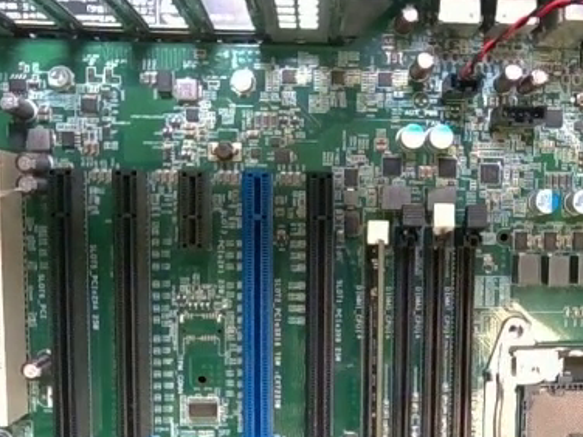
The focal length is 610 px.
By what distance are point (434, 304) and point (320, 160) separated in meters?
0.06

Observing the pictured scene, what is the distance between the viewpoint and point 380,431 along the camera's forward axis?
0.21m

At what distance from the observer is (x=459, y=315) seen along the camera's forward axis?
20.2 cm

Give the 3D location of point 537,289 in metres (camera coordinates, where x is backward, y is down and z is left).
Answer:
(-0.206, 0.025, -0.086)

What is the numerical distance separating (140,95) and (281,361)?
10.1cm

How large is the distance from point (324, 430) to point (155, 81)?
0.13m

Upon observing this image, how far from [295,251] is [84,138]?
7.9 cm

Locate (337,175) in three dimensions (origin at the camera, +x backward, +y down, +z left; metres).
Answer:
(-0.210, -0.014, -0.016)

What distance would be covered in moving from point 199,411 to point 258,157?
3.52 inches

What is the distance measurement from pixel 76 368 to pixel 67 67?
3.91 inches

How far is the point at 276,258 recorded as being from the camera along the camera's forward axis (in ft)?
0.69

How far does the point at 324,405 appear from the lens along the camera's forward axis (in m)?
0.20

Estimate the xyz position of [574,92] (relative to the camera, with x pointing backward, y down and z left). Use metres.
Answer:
(-0.207, -0.044, -0.098)

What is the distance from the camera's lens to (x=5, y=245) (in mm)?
201

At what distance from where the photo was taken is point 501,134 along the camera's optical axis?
0.681 ft

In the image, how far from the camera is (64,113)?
0.21 metres

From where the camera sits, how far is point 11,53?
215 millimetres

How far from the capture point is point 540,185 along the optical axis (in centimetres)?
20.7
